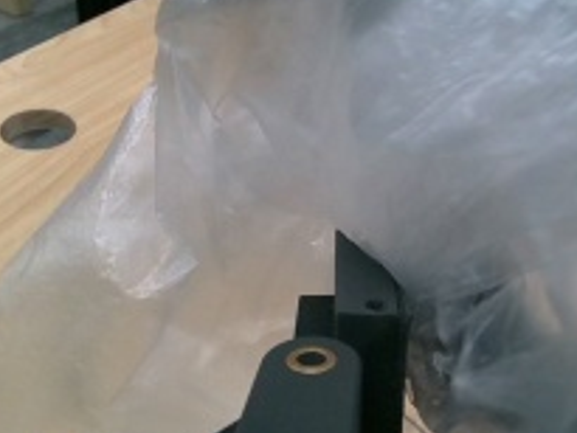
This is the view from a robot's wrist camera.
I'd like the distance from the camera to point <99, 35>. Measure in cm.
55.7 cm
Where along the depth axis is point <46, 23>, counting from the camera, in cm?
187.8 cm
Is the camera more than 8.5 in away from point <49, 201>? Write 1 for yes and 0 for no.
1
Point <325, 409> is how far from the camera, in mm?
63 mm
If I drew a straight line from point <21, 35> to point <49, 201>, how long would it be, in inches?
63.5 in
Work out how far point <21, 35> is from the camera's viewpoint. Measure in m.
1.808 m
